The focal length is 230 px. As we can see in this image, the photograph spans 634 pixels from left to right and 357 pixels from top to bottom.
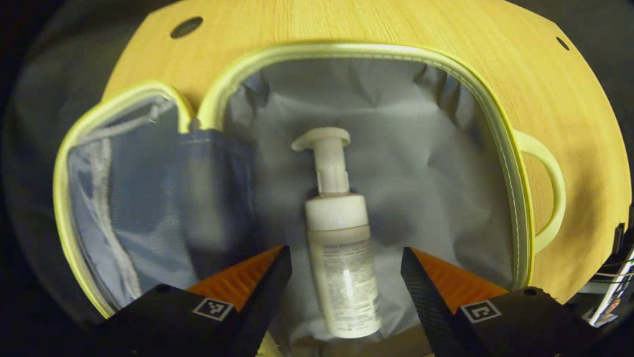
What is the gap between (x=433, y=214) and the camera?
0.607 feet

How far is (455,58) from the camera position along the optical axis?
141 mm

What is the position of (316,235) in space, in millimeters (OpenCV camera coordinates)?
(-1, 46, 158)

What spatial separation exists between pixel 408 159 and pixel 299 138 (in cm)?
10.0

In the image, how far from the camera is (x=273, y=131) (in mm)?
206

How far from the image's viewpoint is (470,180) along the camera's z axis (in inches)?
6.74

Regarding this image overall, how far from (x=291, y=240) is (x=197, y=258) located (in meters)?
0.08

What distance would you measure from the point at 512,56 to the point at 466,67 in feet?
0.79

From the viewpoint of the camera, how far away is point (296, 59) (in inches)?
6.51

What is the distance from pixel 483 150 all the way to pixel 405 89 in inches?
3.82

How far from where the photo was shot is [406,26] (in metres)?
0.24

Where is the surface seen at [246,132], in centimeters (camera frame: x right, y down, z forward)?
(-6.4, -4.5, 19.6)

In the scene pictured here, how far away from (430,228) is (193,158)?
0.20 metres

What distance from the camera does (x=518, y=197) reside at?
0.12 m

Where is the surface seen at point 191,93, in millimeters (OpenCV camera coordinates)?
(-153, -109, 225)

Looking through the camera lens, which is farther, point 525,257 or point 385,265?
point 385,265

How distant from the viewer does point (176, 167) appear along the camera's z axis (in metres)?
0.14

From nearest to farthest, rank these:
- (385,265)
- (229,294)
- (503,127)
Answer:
(229,294) < (503,127) < (385,265)

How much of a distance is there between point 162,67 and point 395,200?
1.157 feet

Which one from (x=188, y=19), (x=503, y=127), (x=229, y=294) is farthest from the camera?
(x=188, y=19)

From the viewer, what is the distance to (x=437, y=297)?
8.5cm

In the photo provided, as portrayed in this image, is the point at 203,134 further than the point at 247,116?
No

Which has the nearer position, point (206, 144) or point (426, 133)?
point (206, 144)
